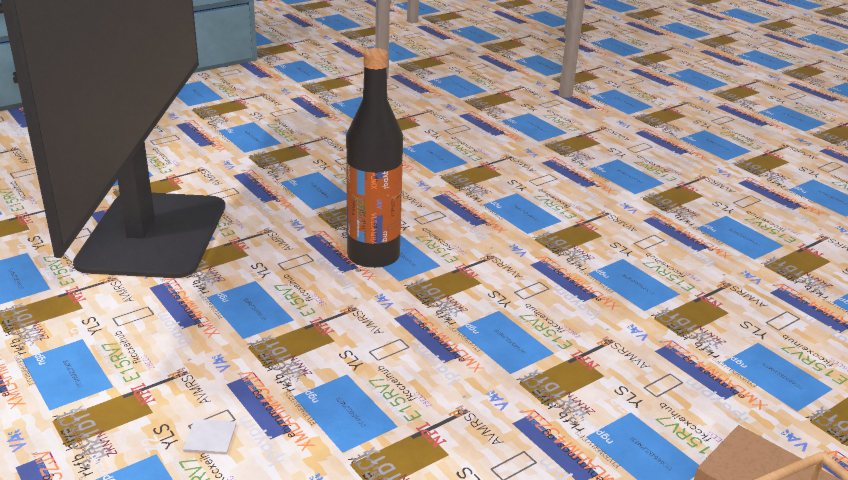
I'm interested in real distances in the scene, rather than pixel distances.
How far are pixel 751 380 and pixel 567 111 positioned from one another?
2.642ft

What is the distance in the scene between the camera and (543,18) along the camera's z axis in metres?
2.266

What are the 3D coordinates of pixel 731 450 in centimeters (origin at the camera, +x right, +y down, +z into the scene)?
(32.6, 22.3, 96.2)

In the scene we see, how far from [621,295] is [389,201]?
0.341 m

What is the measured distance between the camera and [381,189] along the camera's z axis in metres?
1.210

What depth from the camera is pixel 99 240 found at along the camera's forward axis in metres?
1.289

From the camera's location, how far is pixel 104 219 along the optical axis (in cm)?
133.9

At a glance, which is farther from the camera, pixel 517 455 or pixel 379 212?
pixel 379 212

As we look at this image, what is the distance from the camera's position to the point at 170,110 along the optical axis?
5.597 ft

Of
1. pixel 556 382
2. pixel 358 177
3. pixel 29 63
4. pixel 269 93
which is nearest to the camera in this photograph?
pixel 29 63

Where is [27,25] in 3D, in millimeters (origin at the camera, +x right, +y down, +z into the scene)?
(-386, -209, 885)

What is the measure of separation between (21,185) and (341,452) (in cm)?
78.8

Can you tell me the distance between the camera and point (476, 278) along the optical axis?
1.260 m

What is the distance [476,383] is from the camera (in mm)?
1071

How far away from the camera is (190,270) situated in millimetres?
1236

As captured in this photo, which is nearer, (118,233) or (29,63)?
(29,63)

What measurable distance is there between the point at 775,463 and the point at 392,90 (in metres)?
1.117
